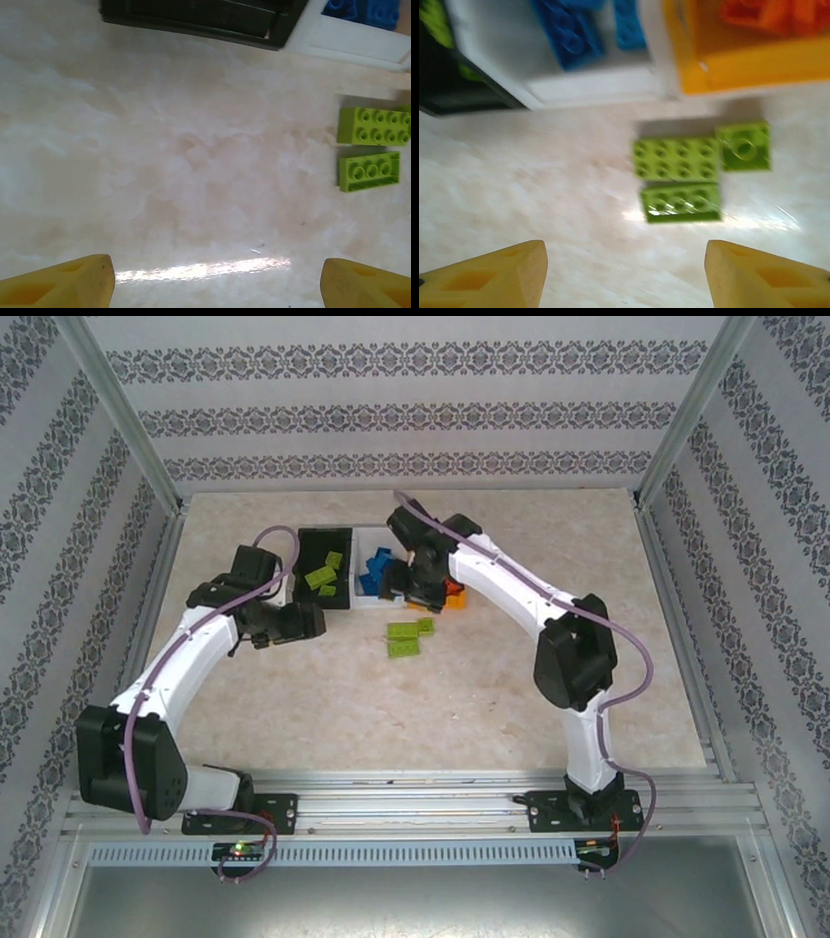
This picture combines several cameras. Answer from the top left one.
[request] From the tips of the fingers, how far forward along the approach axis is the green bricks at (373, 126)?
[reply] ~16.2 centimeters.
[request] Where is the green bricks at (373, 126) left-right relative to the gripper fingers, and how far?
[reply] Right: 13.6 centimeters.
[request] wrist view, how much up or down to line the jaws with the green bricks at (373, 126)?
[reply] Up: 0.2 centimeters.
